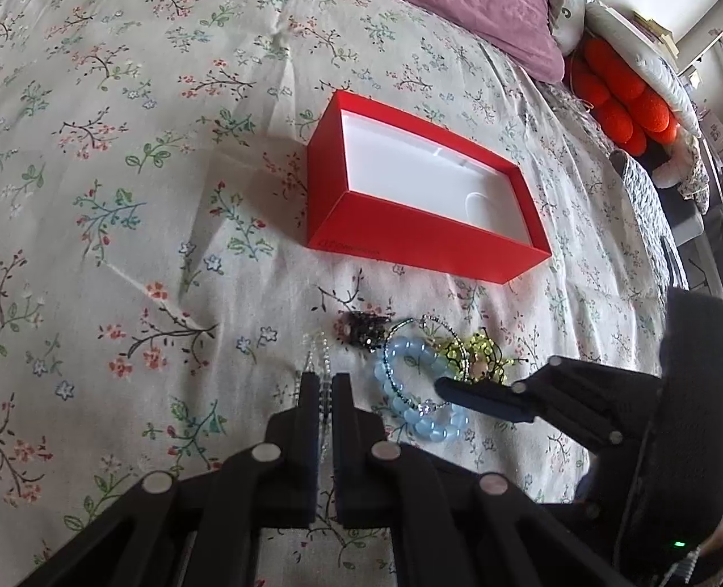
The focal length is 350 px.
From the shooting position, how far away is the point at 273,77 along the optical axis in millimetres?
241

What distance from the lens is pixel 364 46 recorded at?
0.310 metres

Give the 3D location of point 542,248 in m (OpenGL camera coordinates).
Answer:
(0.145, 0.035, -0.250)

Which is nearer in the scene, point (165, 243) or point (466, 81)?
point (165, 243)

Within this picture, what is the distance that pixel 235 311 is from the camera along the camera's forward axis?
0.171 meters

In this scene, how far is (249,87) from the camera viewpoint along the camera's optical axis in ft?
0.757

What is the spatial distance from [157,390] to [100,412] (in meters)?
0.031

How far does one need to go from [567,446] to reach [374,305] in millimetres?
220

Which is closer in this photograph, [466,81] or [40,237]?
[40,237]

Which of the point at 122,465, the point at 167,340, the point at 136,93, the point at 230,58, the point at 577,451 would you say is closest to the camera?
the point at 122,465

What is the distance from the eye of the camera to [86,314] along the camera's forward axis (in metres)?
0.131

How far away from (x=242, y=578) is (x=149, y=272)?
156 mm

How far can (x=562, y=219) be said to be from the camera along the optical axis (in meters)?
0.394

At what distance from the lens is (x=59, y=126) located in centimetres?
15.0

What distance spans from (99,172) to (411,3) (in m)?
0.597

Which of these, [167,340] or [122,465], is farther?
[167,340]

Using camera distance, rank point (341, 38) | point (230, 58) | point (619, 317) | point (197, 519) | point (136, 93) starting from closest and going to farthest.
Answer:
point (197, 519)
point (136, 93)
point (230, 58)
point (341, 38)
point (619, 317)

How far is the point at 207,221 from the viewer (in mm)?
177

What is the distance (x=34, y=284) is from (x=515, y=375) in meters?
0.324

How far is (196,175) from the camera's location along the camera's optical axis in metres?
0.183

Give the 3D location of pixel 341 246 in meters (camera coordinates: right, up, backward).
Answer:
(-0.012, 0.029, -0.210)

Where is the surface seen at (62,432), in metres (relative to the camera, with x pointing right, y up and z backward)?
(-0.132, -0.064, -0.104)

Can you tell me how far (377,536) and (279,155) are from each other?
9.72 inches
